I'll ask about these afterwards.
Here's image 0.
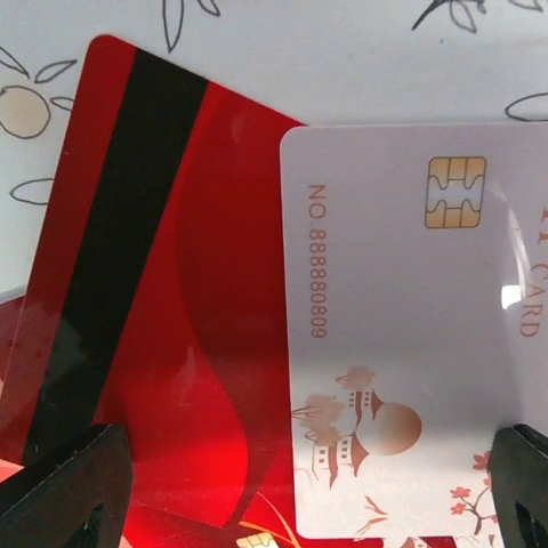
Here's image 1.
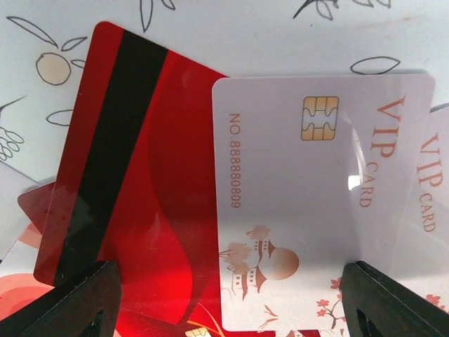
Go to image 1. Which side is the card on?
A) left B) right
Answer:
B) right
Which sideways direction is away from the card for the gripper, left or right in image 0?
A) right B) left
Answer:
B) left
